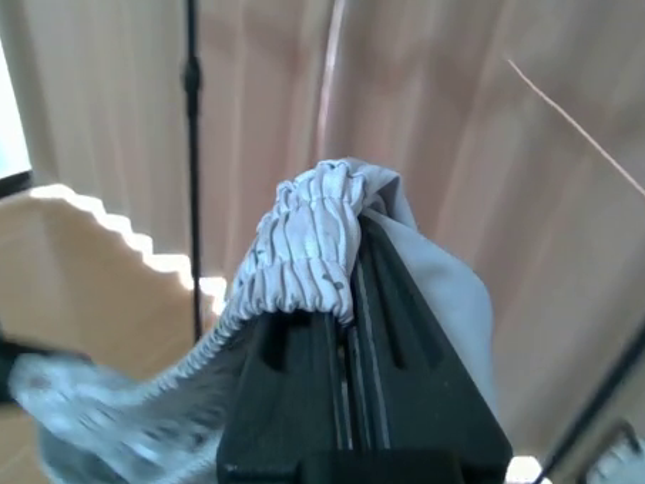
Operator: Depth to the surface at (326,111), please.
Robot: Depth: 38.2 inches.
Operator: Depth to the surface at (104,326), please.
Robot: Depth: 54.4 inches.
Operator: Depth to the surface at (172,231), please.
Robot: Depth: 56.9 inches.
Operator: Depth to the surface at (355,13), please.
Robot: Depth: 33.1 inches.
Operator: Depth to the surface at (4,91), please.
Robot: Depth: 66.1 inches.
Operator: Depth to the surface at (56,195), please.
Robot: Depth: 67.9 inches.
